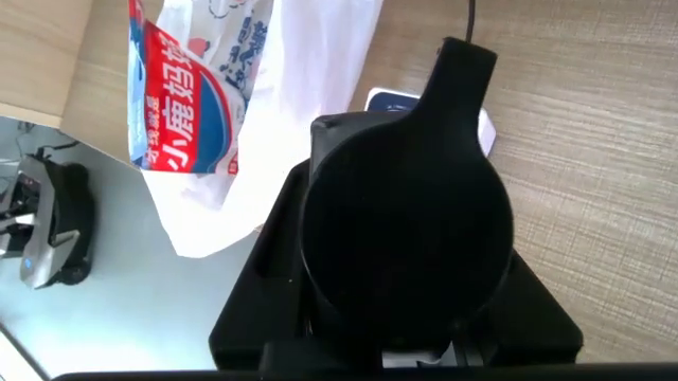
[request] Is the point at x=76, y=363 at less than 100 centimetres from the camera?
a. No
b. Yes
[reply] a
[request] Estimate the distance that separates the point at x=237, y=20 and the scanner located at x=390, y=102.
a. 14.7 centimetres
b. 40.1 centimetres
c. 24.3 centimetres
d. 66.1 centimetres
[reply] c
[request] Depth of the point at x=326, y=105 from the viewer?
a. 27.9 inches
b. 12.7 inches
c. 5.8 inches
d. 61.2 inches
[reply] b
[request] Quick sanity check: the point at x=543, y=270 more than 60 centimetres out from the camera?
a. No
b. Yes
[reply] a
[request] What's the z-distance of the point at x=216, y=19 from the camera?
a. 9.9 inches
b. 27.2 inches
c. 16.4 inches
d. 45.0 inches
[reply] c
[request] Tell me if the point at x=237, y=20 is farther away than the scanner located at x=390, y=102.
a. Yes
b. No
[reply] a
